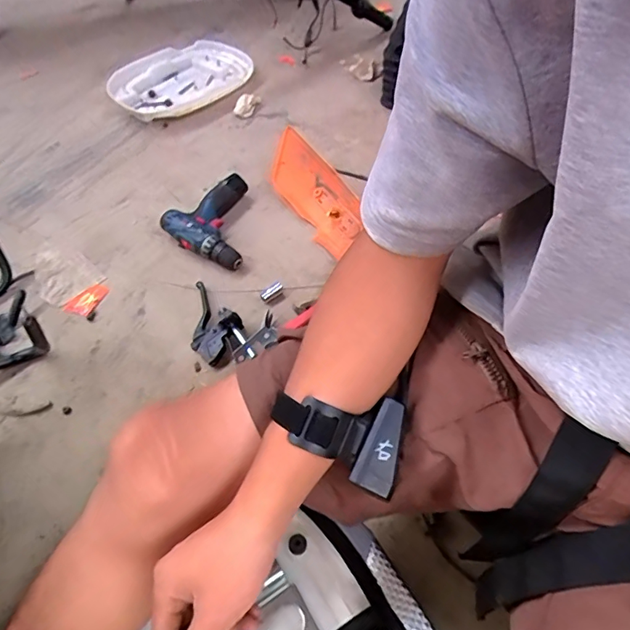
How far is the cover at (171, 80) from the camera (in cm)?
128.5
